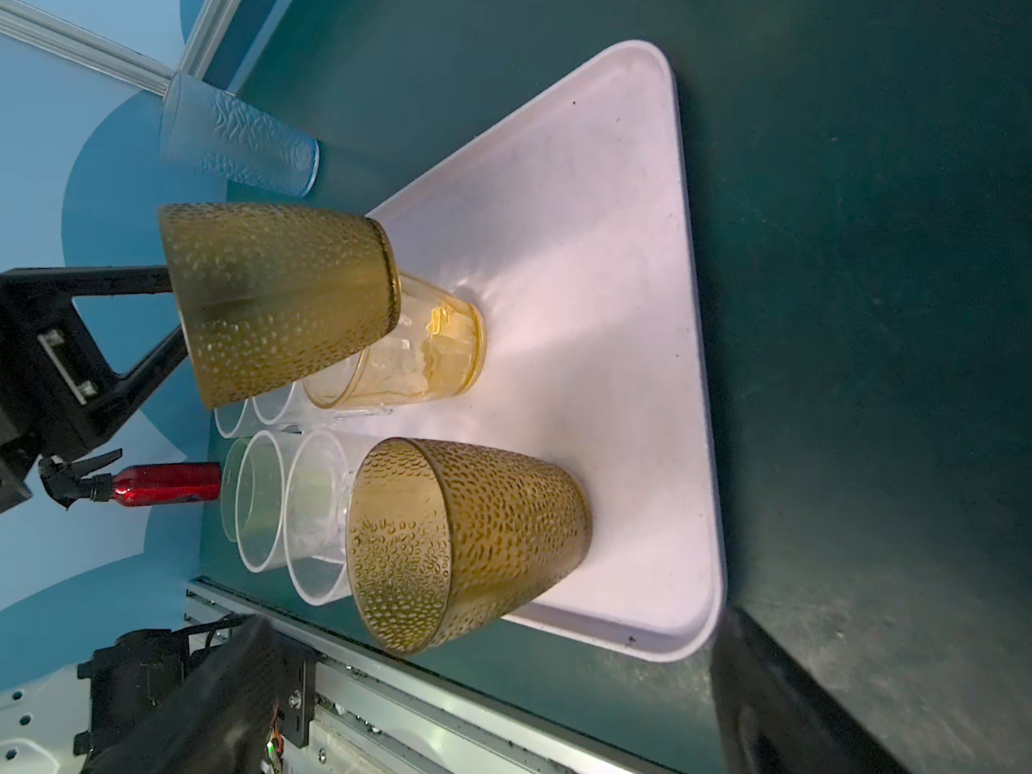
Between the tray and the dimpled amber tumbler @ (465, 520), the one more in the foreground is the dimpled amber tumbler.
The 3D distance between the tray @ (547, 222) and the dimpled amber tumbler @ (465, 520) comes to 17.3cm.
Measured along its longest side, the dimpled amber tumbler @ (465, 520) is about 10.7cm.
